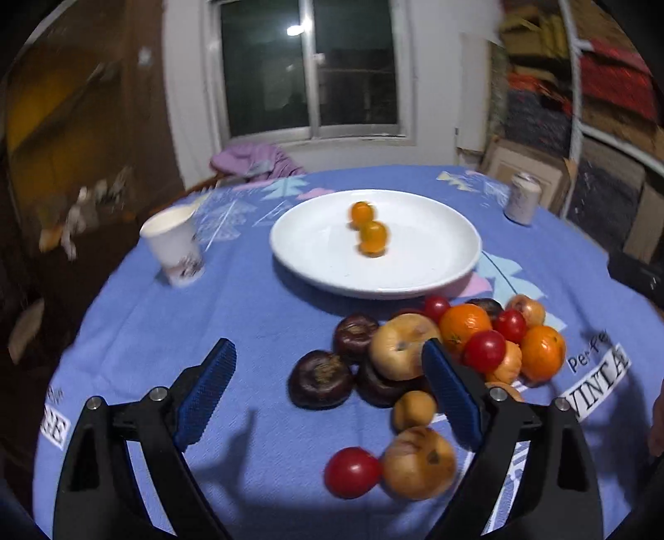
**Question:** What's the camera depth reading for the spot at pixel 275,173? (in cm) Format: JSON
**Answer:** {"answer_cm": 102.4}

**Question:** distance from camera to the spot at pixel 390,274? (in cm) Format: JSON
**Answer:** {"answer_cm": 26.9}

**Question:** Find the real distance, not the image one, between the spot at pixel 439,78 and the spot at pixel 289,338. (in cm) Format: JSON
**Answer:** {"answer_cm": 162.2}

**Question:** Need the farther of the spot at pixel 289,338 and the spot at pixel 250,146 from the camera. Format: JSON
**Answer:** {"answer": "spot at pixel 250,146"}

**Question:** The spot at pixel 439,78 or the spot at pixel 137,114, which one's closer? Format: JSON
**Answer:** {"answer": "spot at pixel 137,114"}

